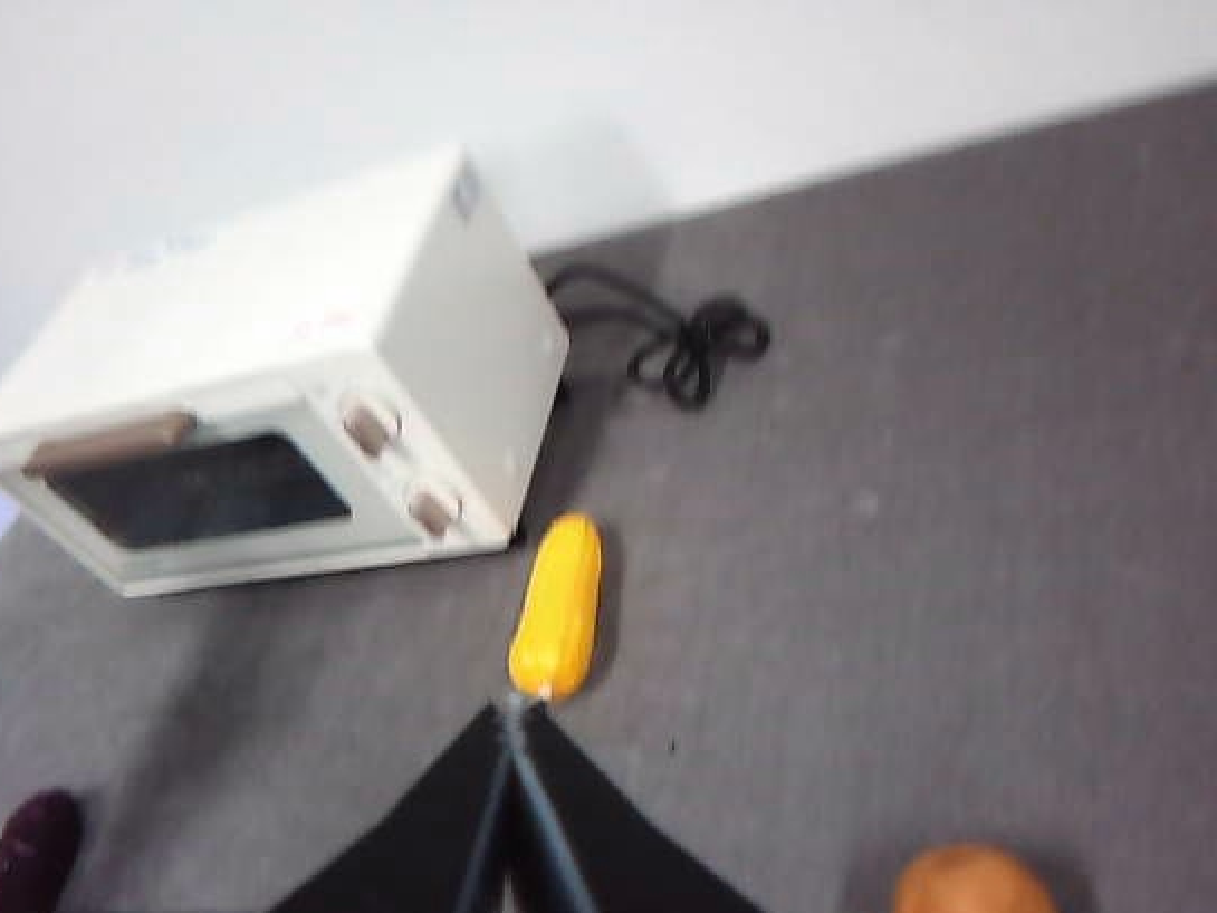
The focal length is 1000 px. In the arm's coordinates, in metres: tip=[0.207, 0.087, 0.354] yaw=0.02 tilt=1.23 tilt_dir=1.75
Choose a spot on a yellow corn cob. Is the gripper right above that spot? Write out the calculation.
Yellow corn cob: pixel (550, 657)
Going straight down, the gripper lands: below the image
Gap right in the image ≈ -0.109 m
Gap up in the image ≈ 0.280 m
Image right, in the arm's axes = (cos(yaw), sin(yaw)) = (cos(0.02), sin(0.02)) = (1.000, 0.020)
Image up, in the arm's axes = (-sin(yaw), cos(yaw)) = (-0.020, 1.000)
Move = gap right × image right + gap up × image up = -0.109 × (1.000, 0.020) + 0.280 × (-0.020, 1.000) = (-0.115, 0.278) m
Target = tip + move = (0.207, 0.087) + (-0.115, 0.278) = (0.092, 0.365) m
Distance to move = √((-0.115)² + 0.278²) = 0.301 m
Lined up (within 0.02 m)? 0.301 ≥ 0.02, so no
